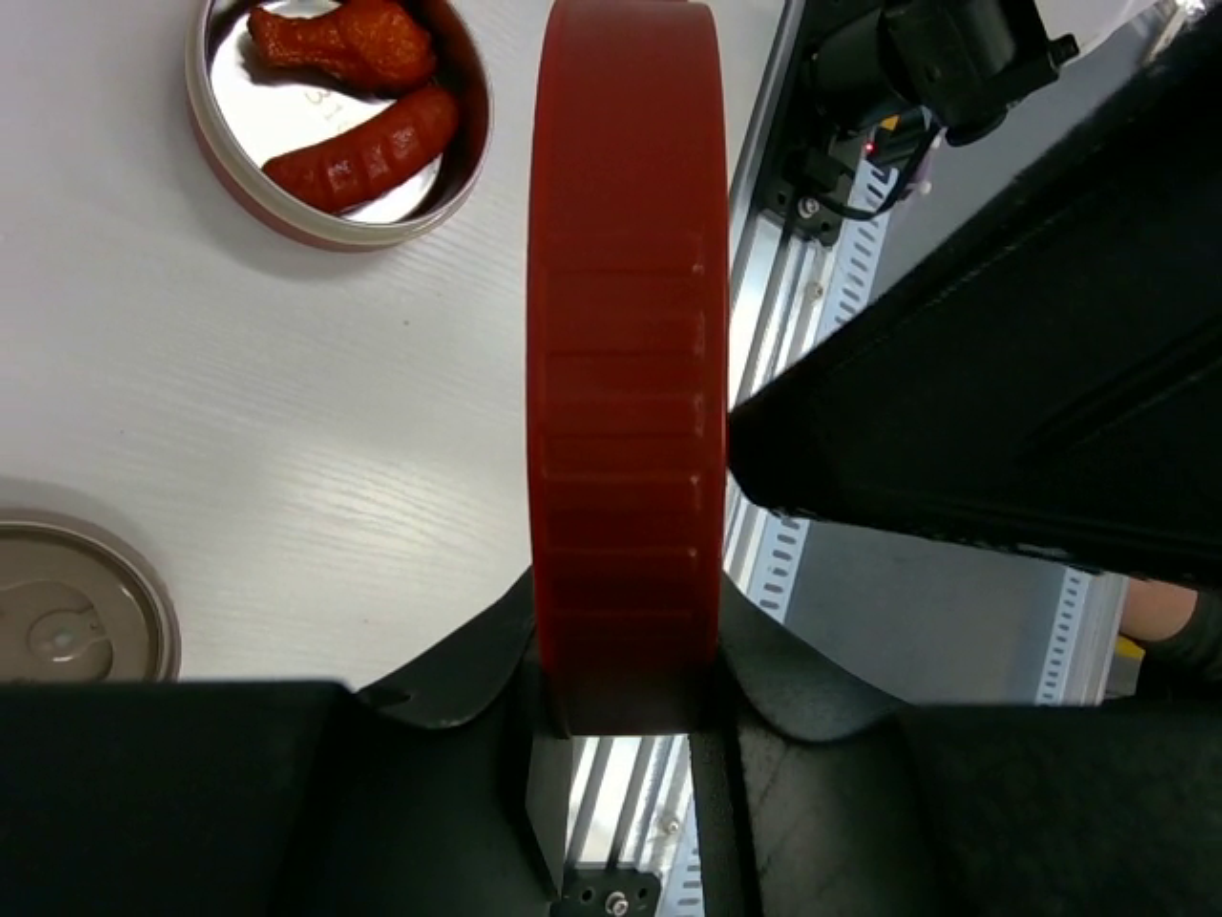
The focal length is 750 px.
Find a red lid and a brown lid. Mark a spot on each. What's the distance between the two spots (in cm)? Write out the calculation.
Red lid: at (631, 220), depth ~ 7.6 cm
Brown lid: at (86, 616), depth ~ 29.1 cm
Offset in the image plane ~ 22.9 cm
Depth offset = 29.1 - 7.6 = 21.5 cm
Straight-line distance = sqrt(offset in the image plane**2 + depth offset**2) = sqrt(22.9**2 + 21.5**2) = 31.4 cm
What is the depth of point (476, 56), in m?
0.311
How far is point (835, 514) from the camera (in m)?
0.088
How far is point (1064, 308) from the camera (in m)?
0.077
